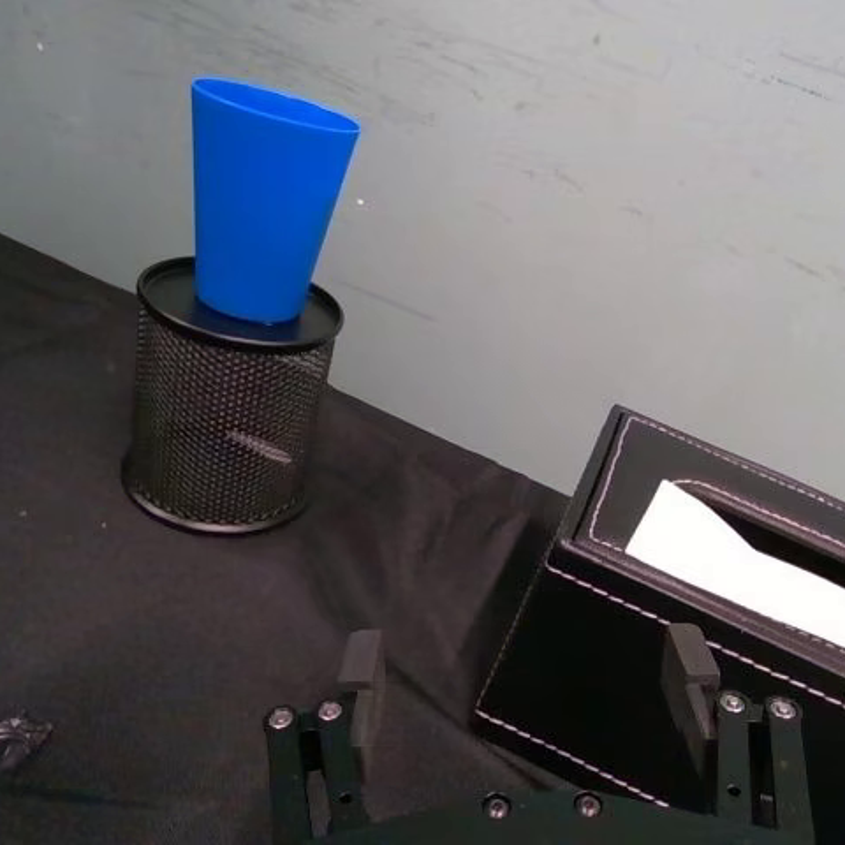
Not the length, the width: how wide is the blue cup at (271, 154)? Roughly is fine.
It measures about 5 centimeters.
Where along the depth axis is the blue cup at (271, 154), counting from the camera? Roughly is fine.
Roughly 24 centimeters from the viewpoint.
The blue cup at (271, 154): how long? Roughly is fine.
I'd say 9 centimeters.
